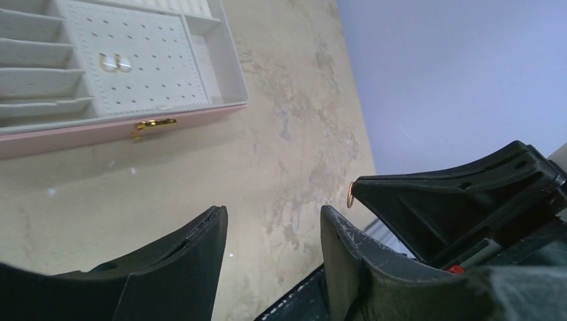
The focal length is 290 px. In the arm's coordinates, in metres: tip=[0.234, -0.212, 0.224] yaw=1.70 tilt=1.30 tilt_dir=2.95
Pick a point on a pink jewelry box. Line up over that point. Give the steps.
Pink jewelry box: at (121, 70)
Where the gripper would land: (115, 233)
Gap right in the picture ≈ -0.046 m (measured in the arm's xy plane; from this camera angle, the point appears right of the landing spot)
Gap up in the picture ≈ 0.125 m
Picture right, in the arm's axes = (cos(yaw), sin(yaw)) = (cos(1.70), sin(1.70)) = (-0.129, 0.992)
Picture up, in the arm's axes = (-sin(yaw), cos(yaw)) = (-0.992, -0.129)
Move = gap right * picture right + gap up * picture up = -0.046 * (-0.129, 0.992) + 0.125 * (-0.992, -0.129) = (-0.118, -0.062) m
Target = tip + move = (0.234, -0.212) + (-0.118, -0.062) = (0.116, -0.274) m
Distance to move = sqrt((-0.118)^2 + (-0.062)^2) = 0.133 m
Lined up to begin with (within 0.02 m)? 0.133 >= 0.02, so no
